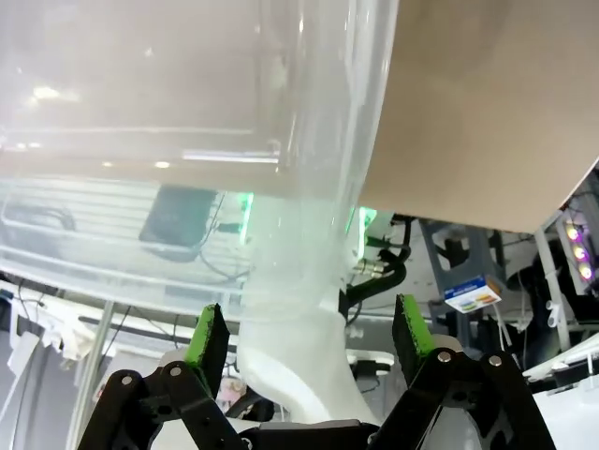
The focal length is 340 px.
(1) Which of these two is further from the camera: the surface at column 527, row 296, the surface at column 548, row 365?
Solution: the surface at column 527, row 296
